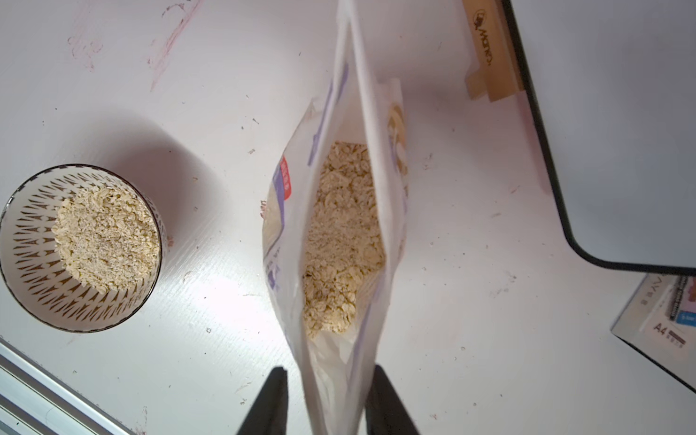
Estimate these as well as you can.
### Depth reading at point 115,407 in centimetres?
28.5 centimetres.

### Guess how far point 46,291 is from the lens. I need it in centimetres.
22.5 centimetres.

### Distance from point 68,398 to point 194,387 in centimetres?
11.6 centimetres.

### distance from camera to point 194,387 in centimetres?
29.1 centimetres.

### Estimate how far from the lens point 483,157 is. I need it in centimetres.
29.7 centimetres.

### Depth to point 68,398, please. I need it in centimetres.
27.8 centimetres.

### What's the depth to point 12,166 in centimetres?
24.9 centimetres.

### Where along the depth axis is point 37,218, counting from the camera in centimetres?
22.4 centimetres.

